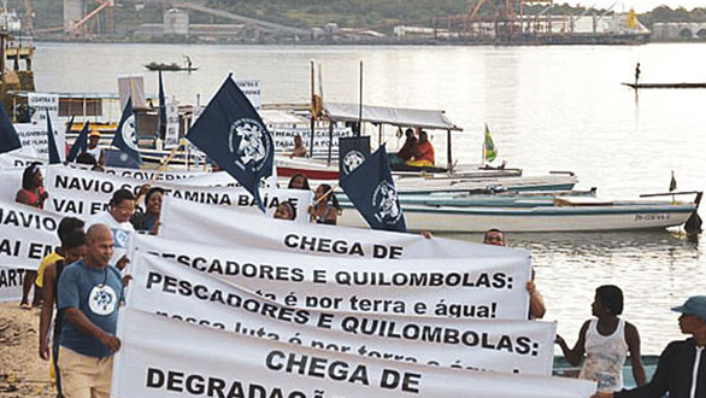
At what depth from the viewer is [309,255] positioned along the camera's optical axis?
10.2m

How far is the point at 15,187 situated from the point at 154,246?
5883 mm

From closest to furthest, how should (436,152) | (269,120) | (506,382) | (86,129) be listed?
(506,382)
(86,129)
(269,120)
(436,152)

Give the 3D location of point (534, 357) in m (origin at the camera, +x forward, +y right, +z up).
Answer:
(8.90, 1.18, -1.03)

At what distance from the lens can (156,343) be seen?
25.8ft

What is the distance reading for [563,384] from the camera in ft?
24.9

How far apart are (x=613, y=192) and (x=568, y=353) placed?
4031 cm

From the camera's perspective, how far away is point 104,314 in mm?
8302

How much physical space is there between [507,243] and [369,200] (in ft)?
56.1

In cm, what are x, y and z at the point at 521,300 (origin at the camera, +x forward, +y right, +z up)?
(1020, 126, -76)

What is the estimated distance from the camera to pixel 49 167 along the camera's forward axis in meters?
13.5

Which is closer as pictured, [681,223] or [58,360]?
[58,360]

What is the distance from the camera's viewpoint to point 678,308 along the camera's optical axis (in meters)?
8.02

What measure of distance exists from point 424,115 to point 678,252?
8149mm

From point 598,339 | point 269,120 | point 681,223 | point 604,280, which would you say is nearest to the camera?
point 598,339

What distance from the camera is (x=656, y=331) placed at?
22574mm

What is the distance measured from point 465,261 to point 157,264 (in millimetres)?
2659

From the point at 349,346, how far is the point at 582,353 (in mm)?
2260

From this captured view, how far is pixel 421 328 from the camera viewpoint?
8.92 metres

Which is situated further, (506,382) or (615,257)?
(615,257)

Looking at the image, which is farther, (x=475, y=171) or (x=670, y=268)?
(x=475, y=171)

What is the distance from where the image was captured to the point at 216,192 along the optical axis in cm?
1431

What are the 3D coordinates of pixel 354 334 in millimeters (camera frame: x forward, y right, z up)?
(8225, 11, -822)
